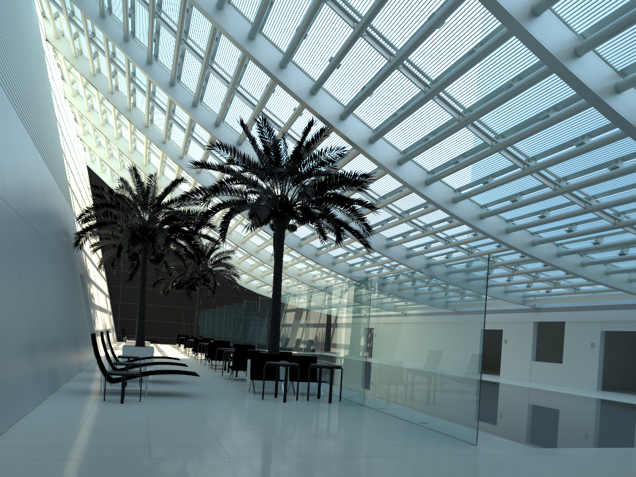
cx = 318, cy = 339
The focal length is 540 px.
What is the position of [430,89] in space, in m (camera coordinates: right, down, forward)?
(2.32, -5.17, 11.20)

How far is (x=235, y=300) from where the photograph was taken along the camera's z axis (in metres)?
44.1

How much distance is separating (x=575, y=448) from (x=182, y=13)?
45.6 ft

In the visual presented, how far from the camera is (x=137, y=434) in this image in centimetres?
677

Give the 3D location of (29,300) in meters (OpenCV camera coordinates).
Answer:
(-4.96, -0.67, 9.31)

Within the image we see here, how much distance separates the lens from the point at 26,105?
13.1m

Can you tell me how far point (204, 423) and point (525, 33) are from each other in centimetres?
768

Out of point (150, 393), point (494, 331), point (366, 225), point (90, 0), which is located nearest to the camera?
point (150, 393)

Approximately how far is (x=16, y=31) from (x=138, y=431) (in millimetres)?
12326

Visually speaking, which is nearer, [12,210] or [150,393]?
[12,210]

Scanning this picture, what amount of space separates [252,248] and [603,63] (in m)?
24.4

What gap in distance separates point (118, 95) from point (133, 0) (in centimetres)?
799

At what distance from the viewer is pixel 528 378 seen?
2382 centimetres

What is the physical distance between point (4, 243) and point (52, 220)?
687cm

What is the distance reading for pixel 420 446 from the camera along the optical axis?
7178 mm

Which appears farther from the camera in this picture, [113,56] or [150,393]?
[113,56]

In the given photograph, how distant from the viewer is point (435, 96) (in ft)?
37.4

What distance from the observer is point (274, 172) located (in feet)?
42.8

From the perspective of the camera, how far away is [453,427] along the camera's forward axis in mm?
8034

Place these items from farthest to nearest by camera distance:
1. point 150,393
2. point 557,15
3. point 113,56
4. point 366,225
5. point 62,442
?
1. point 113,56
2. point 366,225
3. point 150,393
4. point 557,15
5. point 62,442

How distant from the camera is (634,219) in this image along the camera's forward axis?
1258 centimetres

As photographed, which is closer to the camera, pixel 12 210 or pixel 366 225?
pixel 12 210

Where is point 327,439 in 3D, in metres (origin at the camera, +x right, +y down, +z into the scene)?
(0.13, 1.34, 7.24)
